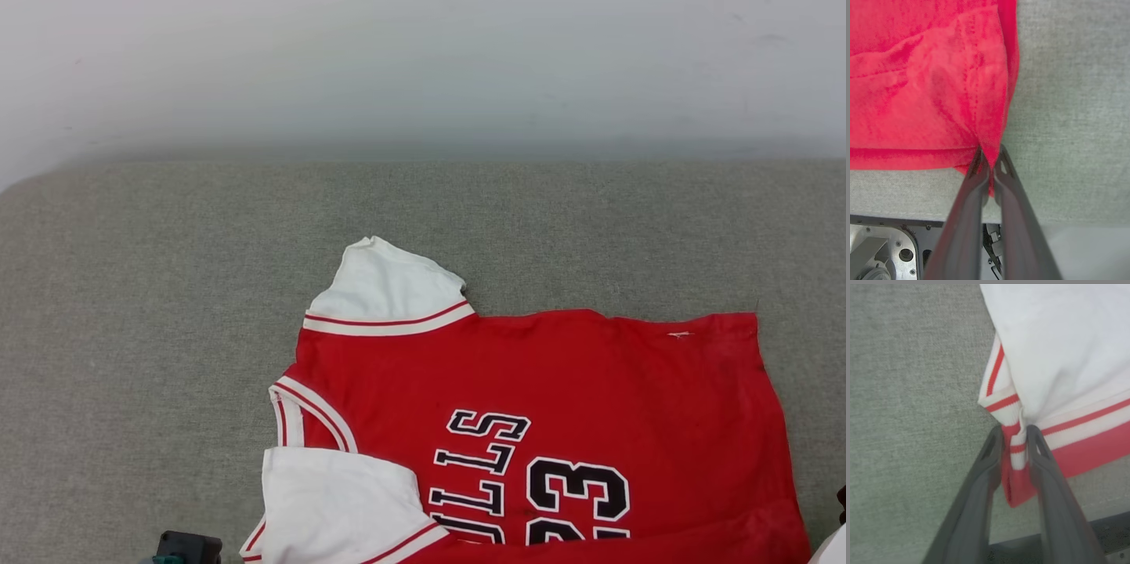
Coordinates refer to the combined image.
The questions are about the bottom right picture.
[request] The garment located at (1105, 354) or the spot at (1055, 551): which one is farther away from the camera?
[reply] the garment located at (1105, 354)
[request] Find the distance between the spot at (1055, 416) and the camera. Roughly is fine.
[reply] about 4 inches
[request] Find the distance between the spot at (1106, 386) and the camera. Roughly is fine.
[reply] about 4 inches
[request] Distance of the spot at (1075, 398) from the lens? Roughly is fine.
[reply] about 4 inches
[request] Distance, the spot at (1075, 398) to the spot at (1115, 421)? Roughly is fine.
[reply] about 1 inch
